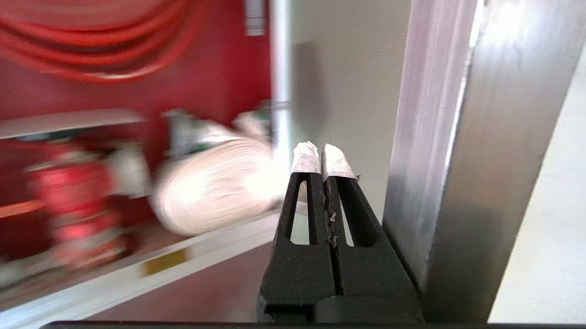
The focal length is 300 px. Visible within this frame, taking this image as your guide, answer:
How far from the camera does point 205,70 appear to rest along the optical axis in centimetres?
69.1

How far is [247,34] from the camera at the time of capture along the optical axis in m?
0.722

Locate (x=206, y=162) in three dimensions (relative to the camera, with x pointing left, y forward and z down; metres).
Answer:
(0.189, 0.634, -0.003)

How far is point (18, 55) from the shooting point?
0.452 meters

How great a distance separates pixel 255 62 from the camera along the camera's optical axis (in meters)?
0.758

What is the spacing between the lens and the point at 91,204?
0.530 metres

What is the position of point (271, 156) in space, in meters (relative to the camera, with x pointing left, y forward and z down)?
(0.055, 0.715, -0.019)

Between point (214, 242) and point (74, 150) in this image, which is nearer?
point (74, 150)

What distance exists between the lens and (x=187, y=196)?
62.6 centimetres

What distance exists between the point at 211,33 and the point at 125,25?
22.7cm

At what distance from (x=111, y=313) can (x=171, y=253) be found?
152 millimetres

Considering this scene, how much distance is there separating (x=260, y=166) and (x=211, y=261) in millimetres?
241

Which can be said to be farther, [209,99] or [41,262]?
[209,99]

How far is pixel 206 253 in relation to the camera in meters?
0.644

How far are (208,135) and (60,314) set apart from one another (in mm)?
412

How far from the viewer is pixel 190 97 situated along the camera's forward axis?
688mm

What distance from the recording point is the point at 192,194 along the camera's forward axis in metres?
0.630

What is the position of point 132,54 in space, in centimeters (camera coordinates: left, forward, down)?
(29.7, 53.6, -20.1)

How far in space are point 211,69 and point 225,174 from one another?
0.830 ft

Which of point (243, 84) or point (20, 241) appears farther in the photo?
point (243, 84)

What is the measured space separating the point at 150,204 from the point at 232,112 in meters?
0.299
